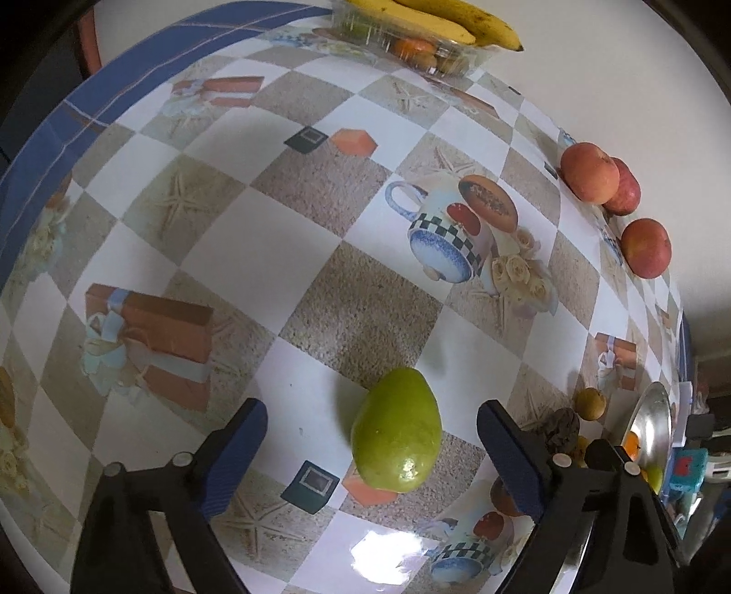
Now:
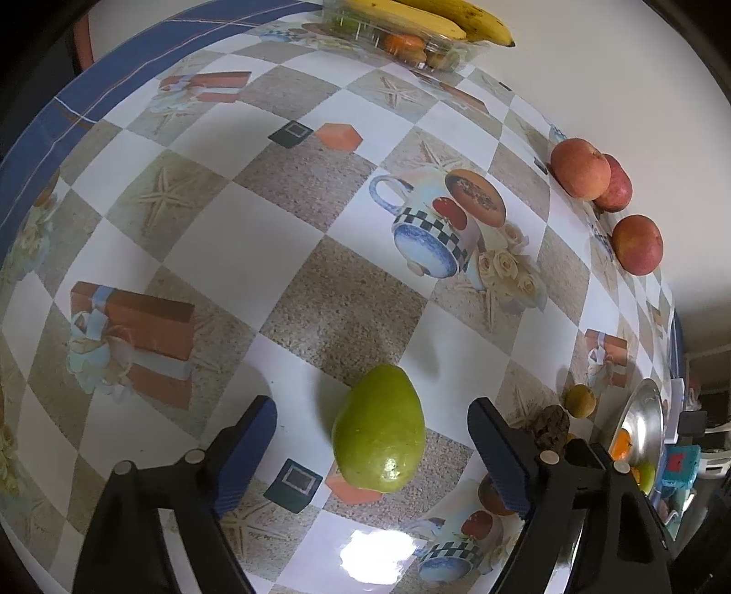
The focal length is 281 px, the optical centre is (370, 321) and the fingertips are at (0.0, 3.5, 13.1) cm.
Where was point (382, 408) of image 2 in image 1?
[400, 410]
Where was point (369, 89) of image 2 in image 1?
[381, 94]
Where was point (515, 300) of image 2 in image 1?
[527, 304]
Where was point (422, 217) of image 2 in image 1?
[437, 223]
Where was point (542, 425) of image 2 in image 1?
[553, 427]
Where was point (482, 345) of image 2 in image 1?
[495, 349]
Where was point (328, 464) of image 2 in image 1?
[345, 466]
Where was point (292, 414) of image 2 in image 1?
[310, 416]
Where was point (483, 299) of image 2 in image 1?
[496, 304]
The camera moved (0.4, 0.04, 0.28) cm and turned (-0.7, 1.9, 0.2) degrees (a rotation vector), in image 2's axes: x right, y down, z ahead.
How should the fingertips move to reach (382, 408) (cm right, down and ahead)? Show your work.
Same point in image 1: (400, 410)
Lens distortion: small
Corrected for the turn = (400, 410) rotated by (0.7, -1.9, -0.2) degrees = (391, 406)
Shift in x = 391 − 382 = 9 px, too small to triangulate
Estimated depth ≈ 10.0 cm
Right of the camera = (x − centre x) × depth ÷ focal length = (382 − 370) × 10.0 ÷ 281 = 0.4 cm
Down from the camera = (y − centre y) × depth ÷ focal length = (408 − 321) × 10.0 ÷ 281 = 3.1 cm
From the fingertips = (right, down, depth) − fingertips = (0.4, 3.1, 10.0) − (0.0, 3.5, 13.1) = (0.4, -0.4, -3.1) cm
Between the fingers? maybe
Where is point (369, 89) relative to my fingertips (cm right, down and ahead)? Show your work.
Same point in image 1: (381, 94)
Lens distortion: too large to triangulate
Estimated depth ≈ 17.2 cm
Right of the camera ≈ -0.1 cm
Down from the camera ≈ -19.0 cm
From the fingertips = (right, down, depth) − fingertips = (-0.1, -19.0, 17.2) − (0.0, 3.5, 13.1) = (-0.1, -22.5, 4.1) cm
Between the fingers? no
